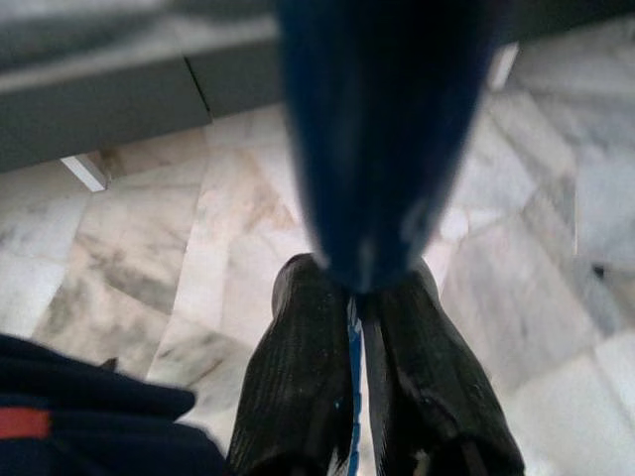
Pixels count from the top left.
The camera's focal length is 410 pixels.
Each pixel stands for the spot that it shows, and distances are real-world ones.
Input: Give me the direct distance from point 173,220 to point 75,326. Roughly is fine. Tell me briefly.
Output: Straight-line distance, point 173,220 to point 75,326: 319 millimetres.
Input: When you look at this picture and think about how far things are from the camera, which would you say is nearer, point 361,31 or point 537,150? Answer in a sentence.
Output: Point 361,31 and point 537,150 differ in depth, and the closer of them is point 361,31.
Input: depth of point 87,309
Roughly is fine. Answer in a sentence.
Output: The z-distance from the camera to point 87,309 is 917 millimetres.
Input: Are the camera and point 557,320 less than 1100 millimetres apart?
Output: Yes
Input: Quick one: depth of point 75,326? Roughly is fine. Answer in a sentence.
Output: From where the picture was taken, point 75,326 is about 901 millimetres away.
